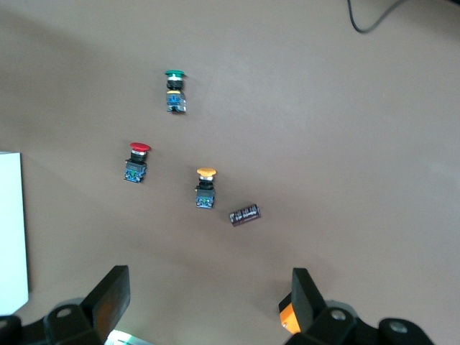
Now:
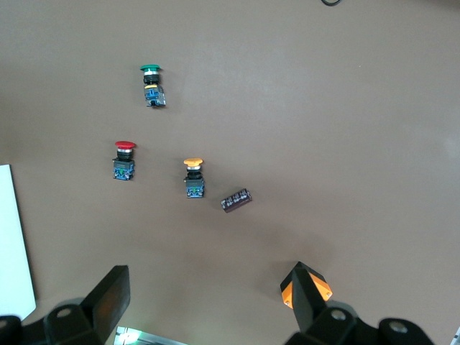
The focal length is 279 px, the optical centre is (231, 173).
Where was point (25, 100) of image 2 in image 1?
[44, 90]
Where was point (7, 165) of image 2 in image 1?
[18, 153]
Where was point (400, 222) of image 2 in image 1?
[406, 254]
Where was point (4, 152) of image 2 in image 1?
[16, 139]
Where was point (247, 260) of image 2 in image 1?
[249, 276]
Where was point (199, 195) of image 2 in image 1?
[208, 205]
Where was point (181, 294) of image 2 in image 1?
[178, 302]
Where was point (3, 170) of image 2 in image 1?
[13, 158]
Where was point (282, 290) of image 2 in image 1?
[280, 310]
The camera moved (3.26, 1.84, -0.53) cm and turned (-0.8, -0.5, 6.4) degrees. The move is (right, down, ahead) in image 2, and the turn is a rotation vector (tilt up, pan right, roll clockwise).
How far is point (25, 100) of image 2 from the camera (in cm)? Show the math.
Match in image 1: (44, 90)
Lens distortion: small
Without the rotation = (44, 90) rotated by (0.8, 0.5, -6.4) degrees = (39, 107)
Disparity in x = 39 − 25 = 14 px
Pixels from centre = 39 − 231 = -192 px
Depth = (focal length × move right − pixels from centre × move ahead) / disparity = (279 × 3.26 − (-192) × (-0.53)) / 14 = (909.54 − 101.76) / 14 = 807.78 / 14 = 57.7 cm
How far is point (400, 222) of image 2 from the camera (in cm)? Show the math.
Match in image 1: (406, 254)
Lens distortion: small
Without the rotation = (406, 254) rotated by (0.8, 0.5, -6.4) degrees = (417, 230)
Disparity in x = 417 − 400 = 17 px
Pixels from centre = 417 − 231 = 186 px
Depth = (focal length × move right − pixels from centre × move ahead) / disparity = (279 × 3.26 − 186 × (-0.53)) / 17 = (909.54 − (-98.58)) / 17 = 1008.12 / 17 = 59.3 cm
